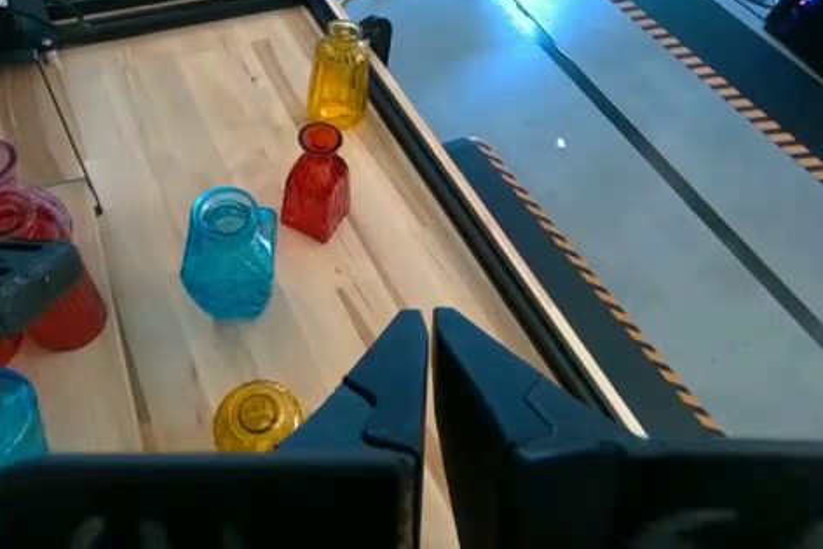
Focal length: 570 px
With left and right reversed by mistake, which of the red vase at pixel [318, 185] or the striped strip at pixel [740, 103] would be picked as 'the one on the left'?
The striped strip
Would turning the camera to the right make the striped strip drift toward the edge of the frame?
No
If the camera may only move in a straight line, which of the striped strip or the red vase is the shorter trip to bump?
The red vase
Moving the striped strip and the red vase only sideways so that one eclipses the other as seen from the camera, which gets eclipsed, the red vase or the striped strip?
The striped strip
